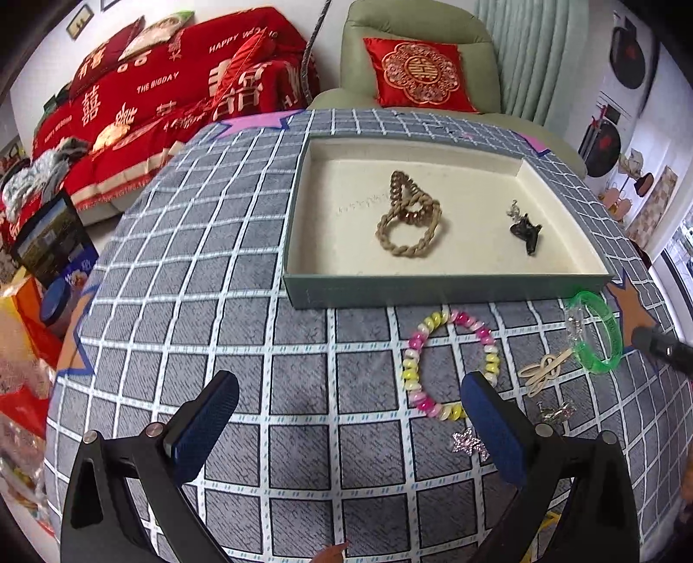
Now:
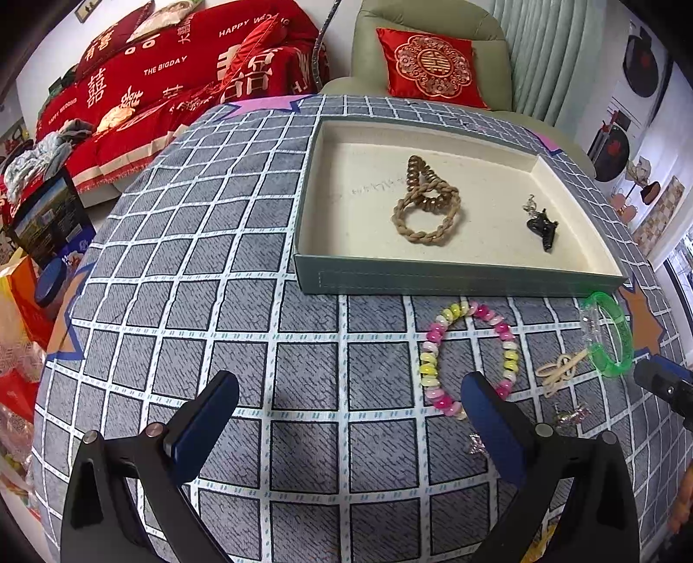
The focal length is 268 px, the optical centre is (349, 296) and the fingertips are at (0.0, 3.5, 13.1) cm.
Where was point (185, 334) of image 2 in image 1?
[189, 350]
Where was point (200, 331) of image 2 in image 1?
[202, 347]
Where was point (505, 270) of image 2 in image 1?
[485, 277]
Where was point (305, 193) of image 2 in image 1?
[294, 213]
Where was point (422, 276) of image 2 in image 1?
[404, 288]
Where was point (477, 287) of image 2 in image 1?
[459, 295]
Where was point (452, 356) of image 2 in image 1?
[434, 362]
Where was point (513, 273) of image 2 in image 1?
[494, 280]
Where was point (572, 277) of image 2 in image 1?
[555, 280]
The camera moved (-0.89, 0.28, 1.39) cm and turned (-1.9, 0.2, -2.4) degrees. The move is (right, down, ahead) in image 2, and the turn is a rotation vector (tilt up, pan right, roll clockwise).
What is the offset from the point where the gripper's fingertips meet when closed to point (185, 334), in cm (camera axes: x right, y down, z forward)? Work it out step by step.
In image 1: (189, 350)
Lens distortion: too large to triangulate
Depth by eye: about 14.1 cm
Right of the camera: about -10.1 cm
Down from the camera: about 2.4 cm
From the fingertips = (right, down, depth) - fingertips = (-10.1, 2.4, 14.1) - (0.0, 3.5, 13.1) = (-10.1, -1.1, 1.0) cm
Between the fingers? no
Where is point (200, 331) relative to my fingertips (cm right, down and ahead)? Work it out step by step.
In image 1: (202, 347)
Lens distortion: too large to triangulate
Depth by eye: about 14.2 cm
Right of the camera: about -8.9 cm
Down from the camera: about 2.1 cm
From the fingertips = (right, down, depth) - fingertips = (-8.9, 2.1, 14.2) - (0.0, 3.5, 13.1) = (-8.9, -1.4, 1.1) cm
Between the fingers? no
